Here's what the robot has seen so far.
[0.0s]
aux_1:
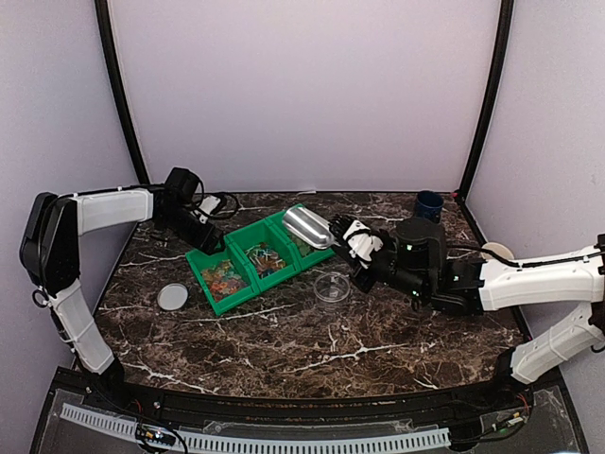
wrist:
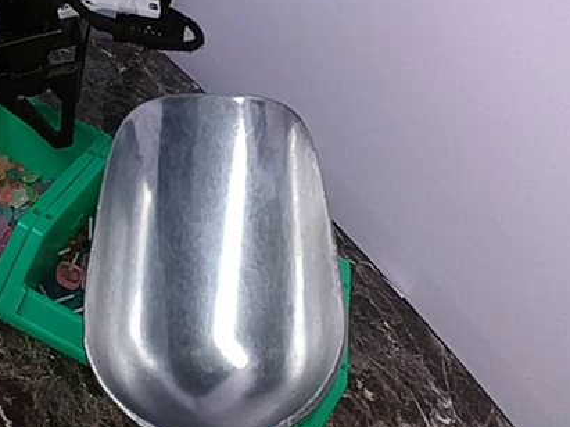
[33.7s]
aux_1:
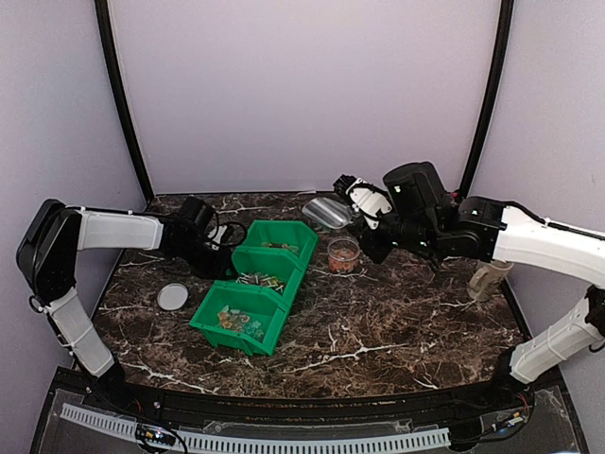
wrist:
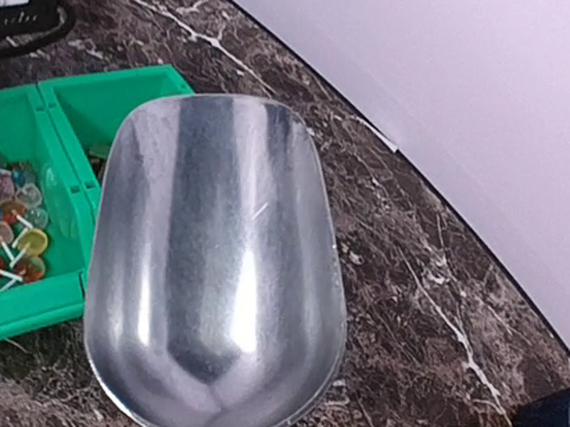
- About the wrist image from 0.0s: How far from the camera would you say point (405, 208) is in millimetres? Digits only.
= 605
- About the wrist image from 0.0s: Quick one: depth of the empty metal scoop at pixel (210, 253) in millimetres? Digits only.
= 106
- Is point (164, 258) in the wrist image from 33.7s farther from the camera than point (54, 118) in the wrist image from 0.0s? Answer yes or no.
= no
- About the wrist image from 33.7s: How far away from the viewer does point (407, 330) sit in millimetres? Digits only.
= 448
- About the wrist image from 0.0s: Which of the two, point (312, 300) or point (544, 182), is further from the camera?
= point (544, 182)
